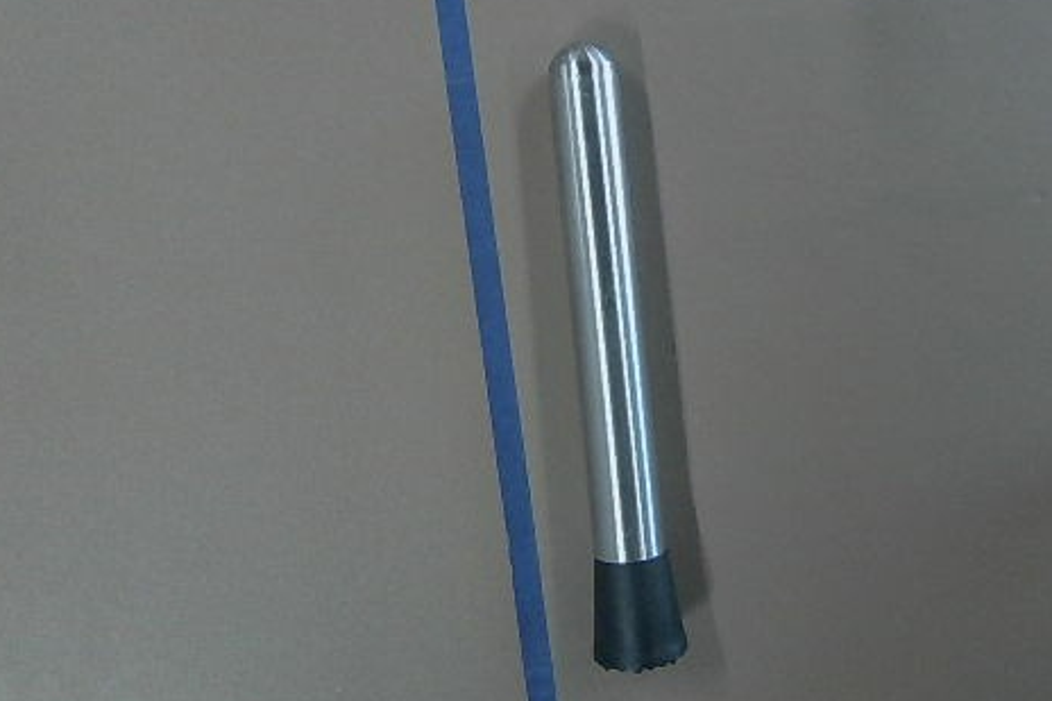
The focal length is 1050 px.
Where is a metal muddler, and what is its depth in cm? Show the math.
Position in the image: (638, 606)
Endpoints: (594, 45), (642, 667)
Span in pixels = sqrt((642 - 594)^2 + (667 - 45)^2) = 624 px
Physical span ≈ 20.9 cm
Distance = focal length * physical span / span in pixels = 1050 * 20.9 / 624 = 35.2 cm
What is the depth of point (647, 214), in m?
0.373
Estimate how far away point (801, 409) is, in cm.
38.2
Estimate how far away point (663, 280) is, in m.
0.374
